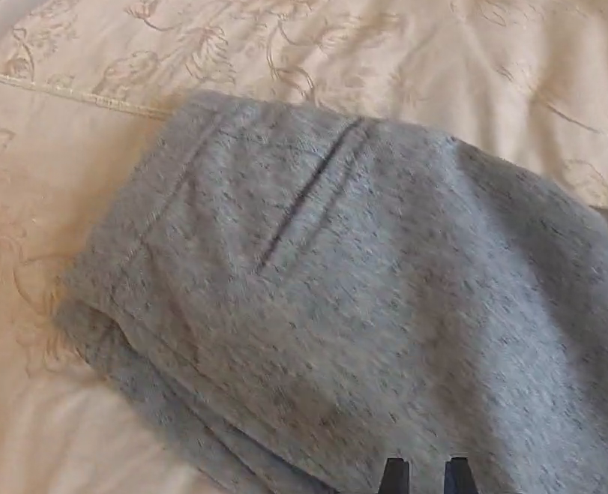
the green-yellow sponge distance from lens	Green-yellow sponge not visible
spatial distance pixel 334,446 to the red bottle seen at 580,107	Not in this picture
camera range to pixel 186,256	25.7 cm
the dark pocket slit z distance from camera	25.3 cm
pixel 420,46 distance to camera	35.2 cm
